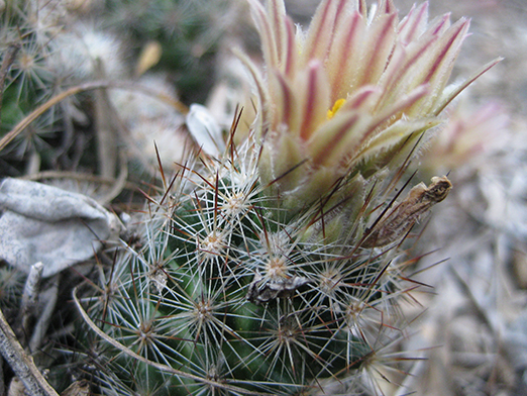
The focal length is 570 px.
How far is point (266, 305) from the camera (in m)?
0.070
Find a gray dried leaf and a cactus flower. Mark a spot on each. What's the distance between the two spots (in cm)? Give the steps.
Gray dried leaf: at (47, 226), depth ≈ 8.8 cm
Cactus flower: at (348, 87), depth ≈ 7.0 cm
Gap in the image plane ≈ 4.7 cm
Depth gap = 8.8 - 7.0 = 1.8 cm
Total distance = sqrt(gap in the image plane^2 + depth gap^2) = sqrt(4.7^2 + 1.8^2) = 5.0 cm
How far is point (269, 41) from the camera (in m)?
0.066
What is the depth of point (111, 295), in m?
0.080
